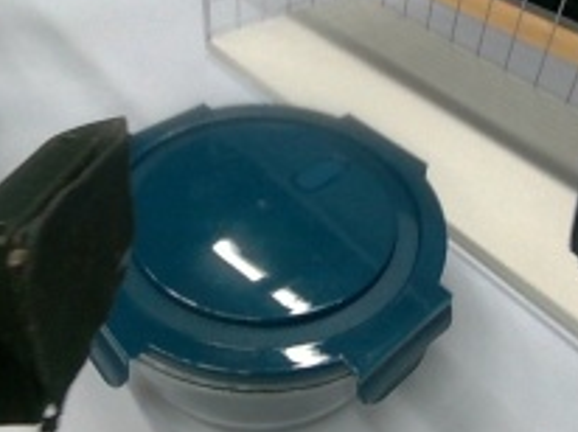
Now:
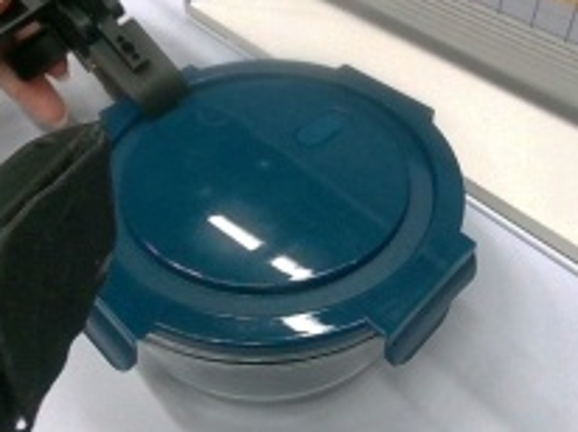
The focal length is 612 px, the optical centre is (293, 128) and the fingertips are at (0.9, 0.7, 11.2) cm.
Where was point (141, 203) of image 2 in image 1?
[147, 230]
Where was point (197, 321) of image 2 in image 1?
[188, 346]
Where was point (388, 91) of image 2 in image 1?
[386, 143]
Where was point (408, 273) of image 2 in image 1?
[388, 315]
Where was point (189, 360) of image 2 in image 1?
[178, 383]
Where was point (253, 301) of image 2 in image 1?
[241, 332]
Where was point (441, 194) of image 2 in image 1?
[425, 245]
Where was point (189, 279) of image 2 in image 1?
[183, 306]
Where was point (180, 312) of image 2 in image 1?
[173, 337]
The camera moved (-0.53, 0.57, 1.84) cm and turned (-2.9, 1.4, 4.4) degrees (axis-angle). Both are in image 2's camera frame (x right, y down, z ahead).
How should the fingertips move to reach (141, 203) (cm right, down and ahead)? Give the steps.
Match in image 1: (147, 230)
Lens distortion: small
Without the rotation = (147, 230) rotated by (2.9, -1.4, -4.4) degrees = (139, 210)
Disparity in y = 210 - 203 = 7 px, too small to triangulate
Depth by eye ≈ 21.5 cm
Right of the camera = (x - centre x) × depth / focal length = (141 - 293) × 21.5 / 612 = -5.3 cm
Down from the camera = (y - centre y) × depth / focal length = (203 - 128) × 21.5 / 612 = 2.6 cm
From the fingertips = (right, down, depth) - fingertips = (-5.3, 2.6, 21.5) - (0.9, 0.7, 11.2) = (-6.2, 1.9, 10.3) cm
Between the fingers? no
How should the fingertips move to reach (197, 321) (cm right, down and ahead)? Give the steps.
Match in image 1: (188, 346)
Lens distortion: small
Without the rotation = (188, 346) rotated by (2.9, -1.4, -4.4) degrees = (190, 320)
Disparity in x = 190 - 197 = -7 px, too small to triangulate
Depth by eye ≈ 18.1 cm
Right of the camera = (x - centre x) × depth / focal length = (197 - 293) × 18.1 / 612 = -2.8 cm
Down from the camera = (y - centre y) × depth / focal length = (321 - 128) × 18.1 / 612 = 5.7 cm
From the fingertips = (right, down, depth) - fingertips = (-2.8, 5.7, 18.1) - (0.9, 0.7, 11.2) = (-3.7, 5.0, 6.9) cm
Between the fingers? no
